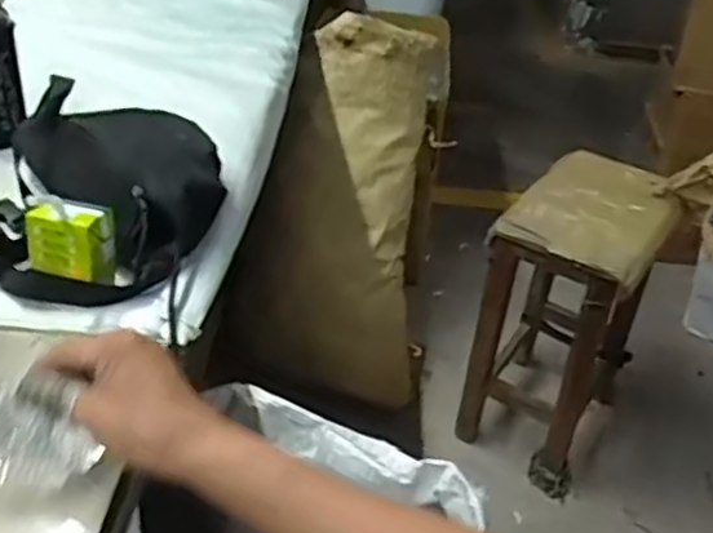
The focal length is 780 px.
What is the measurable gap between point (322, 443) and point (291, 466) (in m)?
0.219

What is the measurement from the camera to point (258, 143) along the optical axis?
2.834ft

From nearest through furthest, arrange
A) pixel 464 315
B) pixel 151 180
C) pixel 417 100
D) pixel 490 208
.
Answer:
1. pixel 151 180
2. pixel 417 100
3. pixel 464 315
4. pixel 490 208

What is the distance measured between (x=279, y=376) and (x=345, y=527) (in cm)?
119.4

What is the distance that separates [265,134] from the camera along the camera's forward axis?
89.1 centimetres

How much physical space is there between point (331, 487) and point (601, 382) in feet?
4.591

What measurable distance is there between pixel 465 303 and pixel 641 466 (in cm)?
61.3

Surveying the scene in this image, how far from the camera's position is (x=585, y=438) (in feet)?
5.718

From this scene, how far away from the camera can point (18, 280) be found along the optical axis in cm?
63.1

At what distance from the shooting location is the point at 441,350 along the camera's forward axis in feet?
6.097

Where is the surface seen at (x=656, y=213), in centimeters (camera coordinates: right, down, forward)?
(50.8, -8.9, 132.3)

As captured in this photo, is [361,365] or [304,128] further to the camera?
[361,365]

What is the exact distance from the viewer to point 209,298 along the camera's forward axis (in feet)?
2.169

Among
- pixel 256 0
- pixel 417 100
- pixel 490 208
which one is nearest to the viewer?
pixel 256 0

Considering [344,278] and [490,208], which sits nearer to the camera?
[344,278]

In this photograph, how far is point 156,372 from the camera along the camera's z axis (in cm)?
43.0

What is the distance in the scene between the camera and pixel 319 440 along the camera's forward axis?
65.8 cm

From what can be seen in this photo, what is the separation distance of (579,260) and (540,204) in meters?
0.155

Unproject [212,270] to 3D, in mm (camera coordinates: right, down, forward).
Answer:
(-129, 4, 701)

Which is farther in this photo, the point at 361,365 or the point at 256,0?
the point at 361,365

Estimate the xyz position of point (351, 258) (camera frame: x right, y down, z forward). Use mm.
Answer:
(-9, -15, 1487)

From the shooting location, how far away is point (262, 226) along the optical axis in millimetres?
1428

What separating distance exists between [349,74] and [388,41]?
94mm
